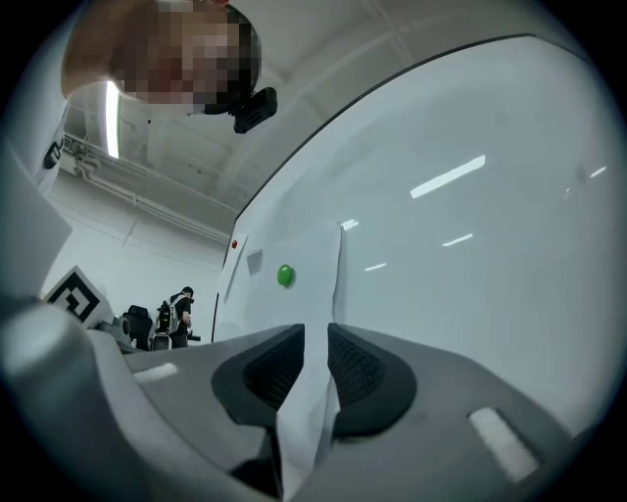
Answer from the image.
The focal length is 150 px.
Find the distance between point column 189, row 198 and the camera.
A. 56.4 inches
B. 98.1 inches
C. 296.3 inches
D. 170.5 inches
B
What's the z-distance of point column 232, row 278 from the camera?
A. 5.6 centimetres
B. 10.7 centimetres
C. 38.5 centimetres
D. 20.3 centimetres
C
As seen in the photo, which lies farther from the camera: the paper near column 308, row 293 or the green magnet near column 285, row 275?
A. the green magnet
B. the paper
A
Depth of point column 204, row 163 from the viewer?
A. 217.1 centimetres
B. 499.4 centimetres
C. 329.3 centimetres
A
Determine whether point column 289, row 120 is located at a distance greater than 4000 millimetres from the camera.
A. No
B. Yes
A
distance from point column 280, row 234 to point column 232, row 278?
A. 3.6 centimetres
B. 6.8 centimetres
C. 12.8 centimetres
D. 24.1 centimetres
D
